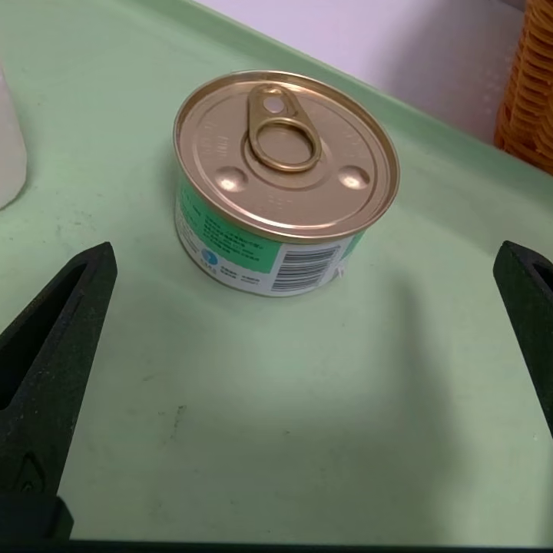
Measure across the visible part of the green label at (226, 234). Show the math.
Real span ≈ 3.2 cm
Endpoints: (181, 204), (273, 265)
Span in pixels = √((273 − 181)² + (265 − 204)²) = 110 px
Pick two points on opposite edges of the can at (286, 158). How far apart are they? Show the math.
Real span ≈ 7.1 cm
Endpoints: (286, 73), (286, 295)
Span in pixels = 295 − 73 = 222 px
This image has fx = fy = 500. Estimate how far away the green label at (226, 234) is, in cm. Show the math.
Distance = focal length × real span ÷ span in pixels = 500 × 3.2 ÷ 110 = 14.5 cm
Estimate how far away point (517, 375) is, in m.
0.158
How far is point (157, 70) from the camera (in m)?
0.206
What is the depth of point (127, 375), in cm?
13.5
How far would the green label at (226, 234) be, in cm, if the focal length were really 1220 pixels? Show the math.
Distance = focal length × real span ÷ span in pixels = 1220 × 3.2 ÷ 110 = 35.5 cm
